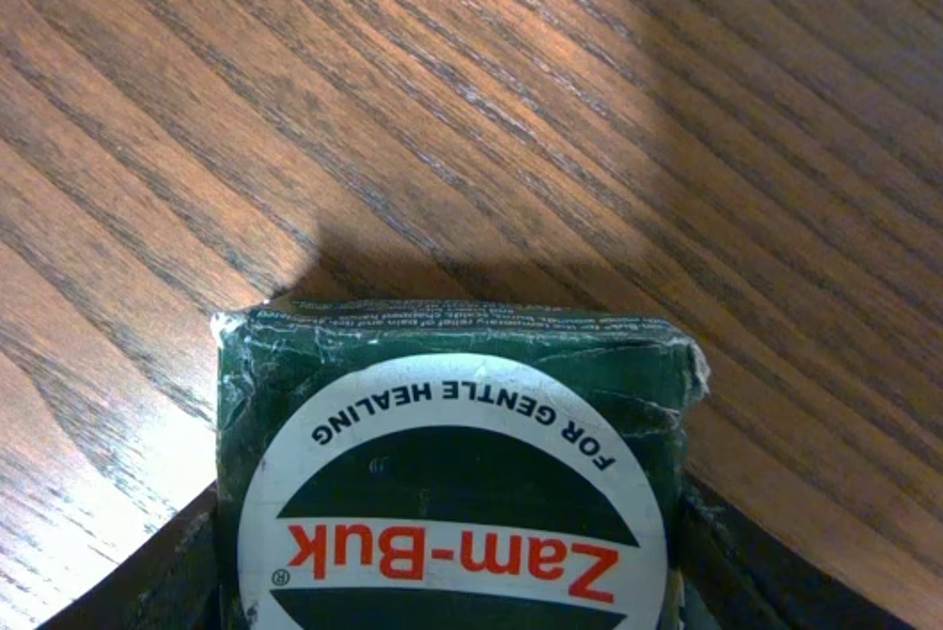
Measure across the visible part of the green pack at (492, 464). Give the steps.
Real size: about 5.9 cm
Opposite edges: (218, 464), (681, 464)
Size in the image = 681 - 218 = 463 px
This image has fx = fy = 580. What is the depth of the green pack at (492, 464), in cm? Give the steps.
Distance = focal length * real size / size in the image = 580 * 5.9 / 463 = 7.4 cm
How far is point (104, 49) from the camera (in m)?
0.09
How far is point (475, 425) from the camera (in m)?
0.07
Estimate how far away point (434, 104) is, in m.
0.09
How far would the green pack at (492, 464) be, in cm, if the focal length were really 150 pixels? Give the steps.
Distance = focal length * real size / size in the image = 150 * 5.9 / 463 = 1.9 cm
